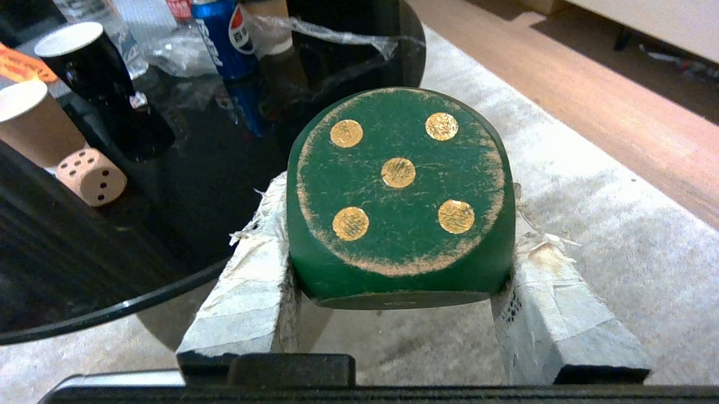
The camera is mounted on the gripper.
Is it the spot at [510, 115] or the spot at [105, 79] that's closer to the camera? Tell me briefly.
The spot at [105, 79] is nearer.

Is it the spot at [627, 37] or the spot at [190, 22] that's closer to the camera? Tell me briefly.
The spot at [190, 22] is nearer.

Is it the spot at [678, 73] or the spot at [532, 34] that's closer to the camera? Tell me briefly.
The spot at [678, 73] is nearer.

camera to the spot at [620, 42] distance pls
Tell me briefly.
About 120.7 centimeters.

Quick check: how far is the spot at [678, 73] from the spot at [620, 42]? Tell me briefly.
20.4 centimeters

